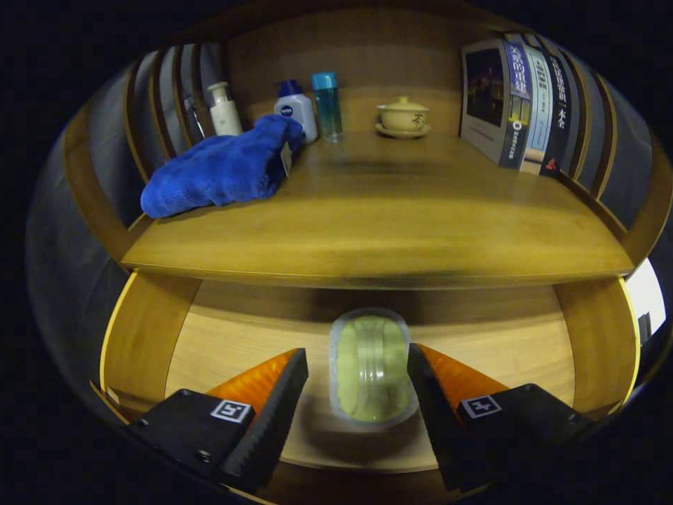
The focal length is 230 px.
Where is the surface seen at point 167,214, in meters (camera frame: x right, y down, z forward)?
(-0.191, -0.050, 0.203)

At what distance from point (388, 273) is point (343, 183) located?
12.5 centimetres

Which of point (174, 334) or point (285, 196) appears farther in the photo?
point (174, 334)

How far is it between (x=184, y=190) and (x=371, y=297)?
0.23 meters

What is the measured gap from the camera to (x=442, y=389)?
7.8cm

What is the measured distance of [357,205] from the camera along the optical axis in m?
0.17

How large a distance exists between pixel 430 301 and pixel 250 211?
0.699 feet

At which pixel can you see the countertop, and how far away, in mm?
(393, 231), 145 mm

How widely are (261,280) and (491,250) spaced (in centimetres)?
14.7

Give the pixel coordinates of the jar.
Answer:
(371, 370)

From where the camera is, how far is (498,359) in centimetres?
16.7

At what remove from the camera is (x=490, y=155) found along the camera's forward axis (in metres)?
0.23

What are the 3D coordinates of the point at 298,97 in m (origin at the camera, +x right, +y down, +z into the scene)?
(-0.065, -0.269, 0.265)

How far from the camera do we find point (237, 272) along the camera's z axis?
0.14m

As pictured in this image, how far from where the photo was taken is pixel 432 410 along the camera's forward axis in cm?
7.0

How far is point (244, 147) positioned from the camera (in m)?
0.17

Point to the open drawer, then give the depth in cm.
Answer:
(225, 330), 24.5 cm

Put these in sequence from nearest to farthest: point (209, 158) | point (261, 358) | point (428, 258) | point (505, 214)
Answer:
point (428, 258), point (505, 214), point (209, 158), point (261, 358)

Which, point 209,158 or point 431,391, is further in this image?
point 209,158

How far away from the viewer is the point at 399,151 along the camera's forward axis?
26.6cm
